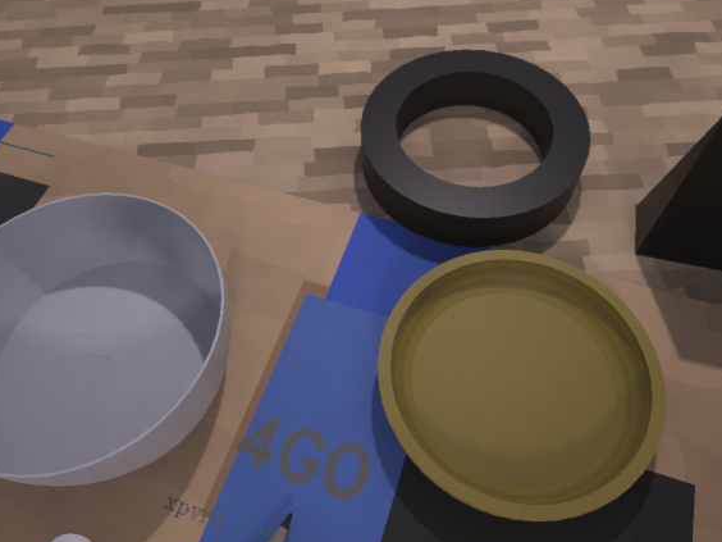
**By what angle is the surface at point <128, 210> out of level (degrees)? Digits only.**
85

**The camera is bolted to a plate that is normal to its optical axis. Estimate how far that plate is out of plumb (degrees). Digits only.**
60

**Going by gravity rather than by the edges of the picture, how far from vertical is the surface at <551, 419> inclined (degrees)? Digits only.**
90

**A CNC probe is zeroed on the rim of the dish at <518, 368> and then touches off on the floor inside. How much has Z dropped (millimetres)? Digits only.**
14

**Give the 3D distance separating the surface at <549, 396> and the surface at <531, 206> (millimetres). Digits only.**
82

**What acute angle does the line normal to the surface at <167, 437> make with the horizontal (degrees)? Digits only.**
8

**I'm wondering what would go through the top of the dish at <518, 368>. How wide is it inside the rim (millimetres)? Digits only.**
99

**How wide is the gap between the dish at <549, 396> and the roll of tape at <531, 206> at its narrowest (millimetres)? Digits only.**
14

